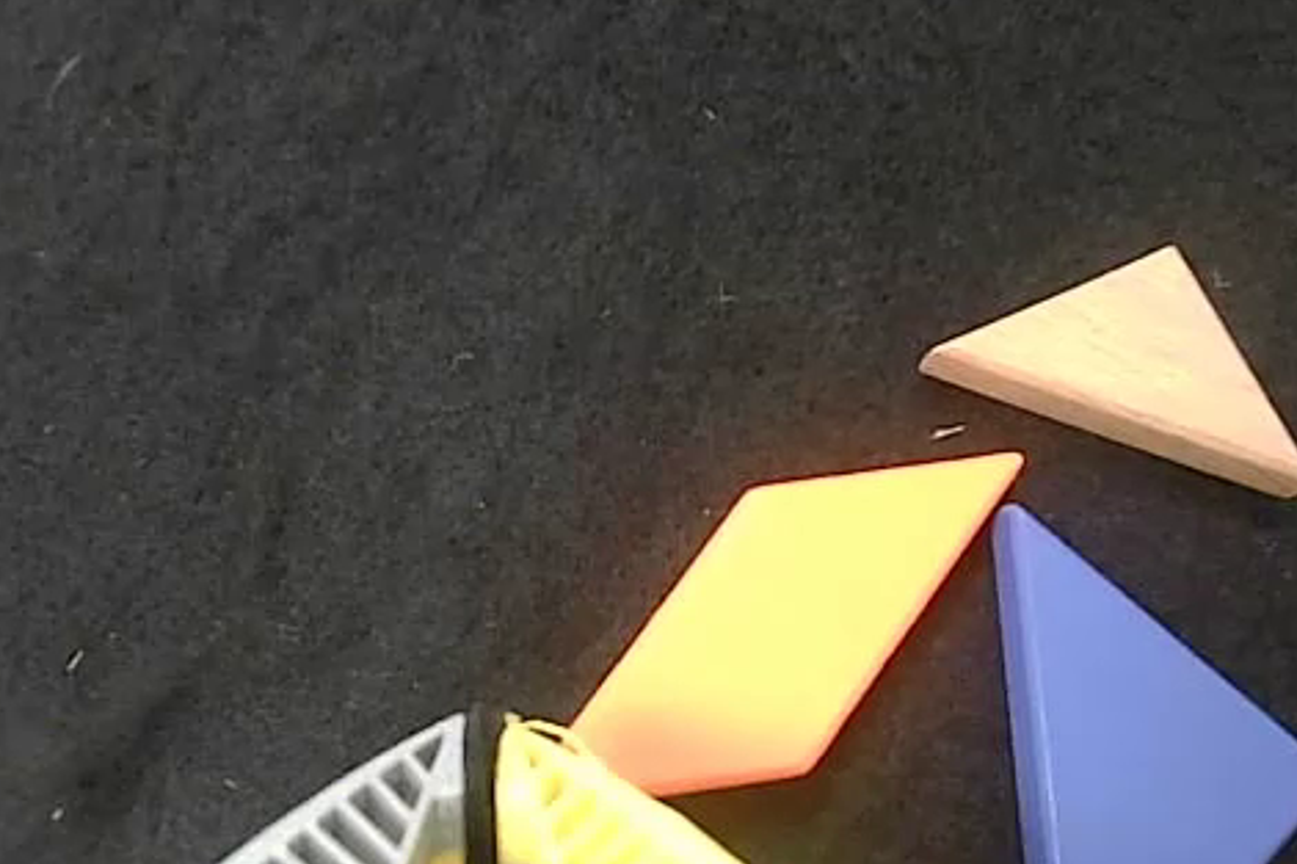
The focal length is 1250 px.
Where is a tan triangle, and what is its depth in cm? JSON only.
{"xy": [1127, 365], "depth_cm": 15.5}
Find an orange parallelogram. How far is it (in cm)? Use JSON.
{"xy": [796, 622], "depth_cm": 14.7}
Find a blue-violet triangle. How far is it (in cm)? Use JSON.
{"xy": [1127, 760], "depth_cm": 14.3}
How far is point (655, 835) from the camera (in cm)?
11.3
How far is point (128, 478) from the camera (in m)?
0.165
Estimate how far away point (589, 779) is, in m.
0.124
